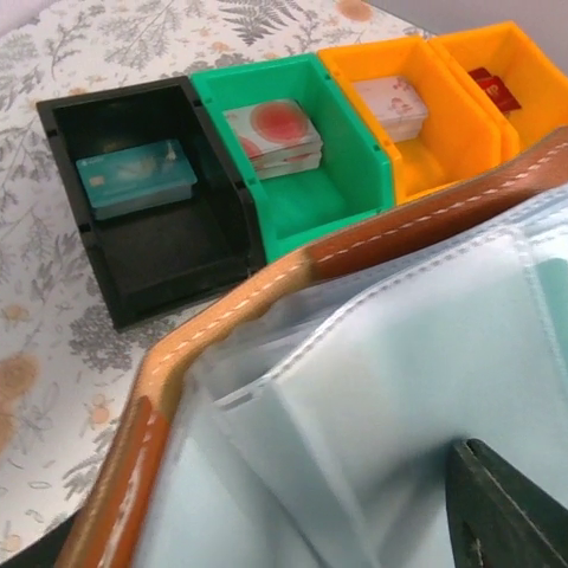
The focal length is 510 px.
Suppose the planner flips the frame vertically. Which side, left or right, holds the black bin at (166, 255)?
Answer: left
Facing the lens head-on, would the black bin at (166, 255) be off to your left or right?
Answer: right
